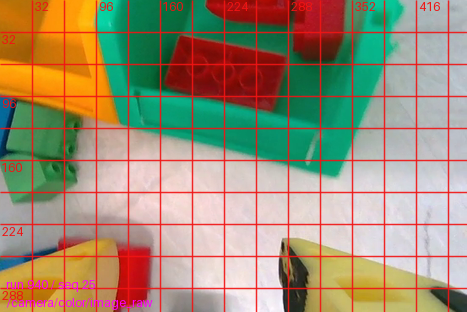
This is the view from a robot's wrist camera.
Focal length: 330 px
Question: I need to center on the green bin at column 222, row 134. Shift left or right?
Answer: right

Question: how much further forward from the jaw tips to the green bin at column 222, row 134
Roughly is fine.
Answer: roughly 84 millimetres

